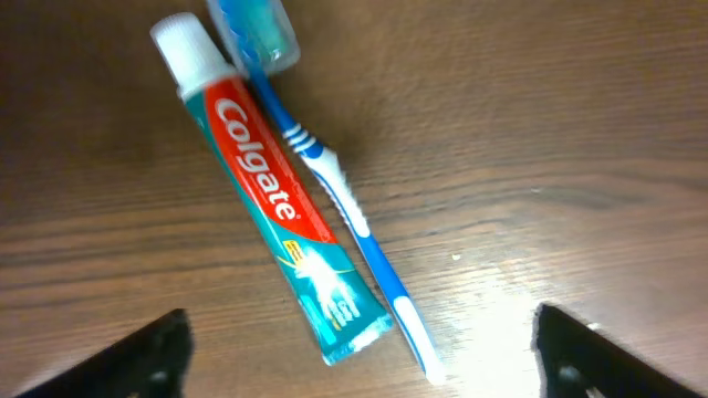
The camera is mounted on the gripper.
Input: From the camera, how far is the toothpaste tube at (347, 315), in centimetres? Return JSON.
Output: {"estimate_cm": 14.8}
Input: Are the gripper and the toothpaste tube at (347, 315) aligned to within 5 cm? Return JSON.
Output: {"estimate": true}
